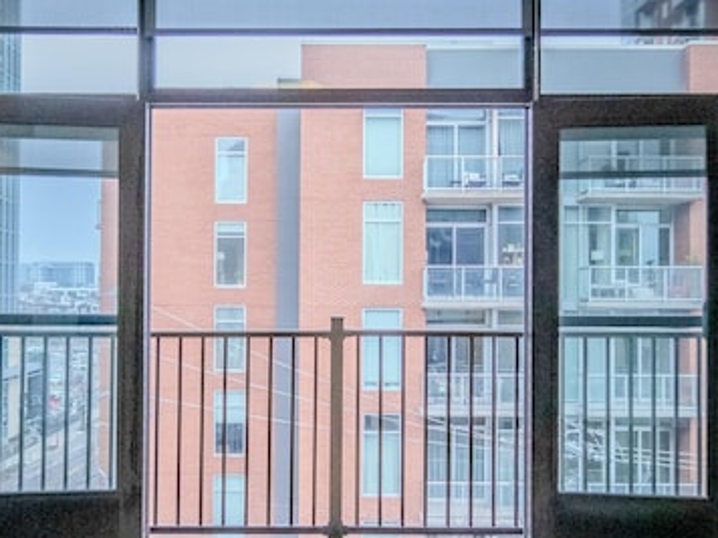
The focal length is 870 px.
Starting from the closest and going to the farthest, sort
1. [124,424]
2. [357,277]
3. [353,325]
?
[124,424]
[353,325]
[357,277]

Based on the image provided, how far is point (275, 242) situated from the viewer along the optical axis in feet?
18.5

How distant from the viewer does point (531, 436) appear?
3.89 meters

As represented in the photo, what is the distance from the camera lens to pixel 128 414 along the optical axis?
3785 millimetres

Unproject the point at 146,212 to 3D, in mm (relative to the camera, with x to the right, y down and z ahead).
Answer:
(-948, -251, 3859)

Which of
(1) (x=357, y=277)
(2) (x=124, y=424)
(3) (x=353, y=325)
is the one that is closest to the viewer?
(2) (x=124, y=424)

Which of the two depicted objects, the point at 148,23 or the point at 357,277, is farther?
the point at 357,277

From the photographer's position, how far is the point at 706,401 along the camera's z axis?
381cm

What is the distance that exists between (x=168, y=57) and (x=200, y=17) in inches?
9.1

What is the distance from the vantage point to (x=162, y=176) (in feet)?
15.2

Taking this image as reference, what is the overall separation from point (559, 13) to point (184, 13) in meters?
1.68

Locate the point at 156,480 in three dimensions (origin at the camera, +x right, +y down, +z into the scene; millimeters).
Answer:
(-972, 1015, 4141)

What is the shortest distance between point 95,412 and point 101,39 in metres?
1.68

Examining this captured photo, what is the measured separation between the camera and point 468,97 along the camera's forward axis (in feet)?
12.8

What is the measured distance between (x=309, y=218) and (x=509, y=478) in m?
2.05

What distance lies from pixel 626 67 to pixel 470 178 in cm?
161

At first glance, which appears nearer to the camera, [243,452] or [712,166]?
[712,166]

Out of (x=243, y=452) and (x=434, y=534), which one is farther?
(x=243, y=452)

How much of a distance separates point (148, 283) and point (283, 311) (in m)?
1.71

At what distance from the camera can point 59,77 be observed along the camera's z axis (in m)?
3.91

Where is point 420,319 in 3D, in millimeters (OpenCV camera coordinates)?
(386, 319, 5524)

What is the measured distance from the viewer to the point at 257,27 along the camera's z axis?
12.9 ft

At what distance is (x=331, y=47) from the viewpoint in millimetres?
4019
